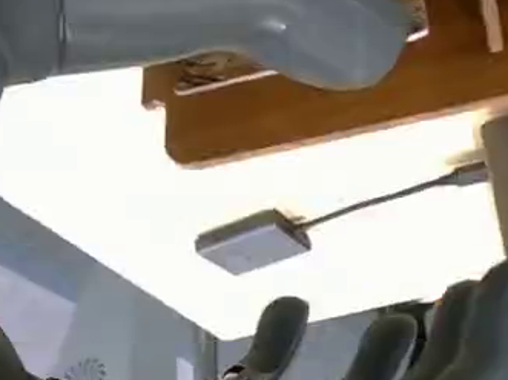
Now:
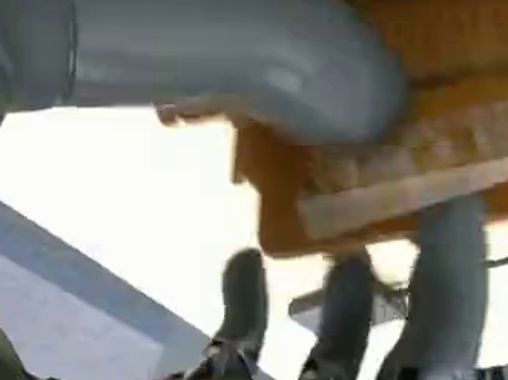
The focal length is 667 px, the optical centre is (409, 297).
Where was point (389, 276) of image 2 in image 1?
[288, 208]
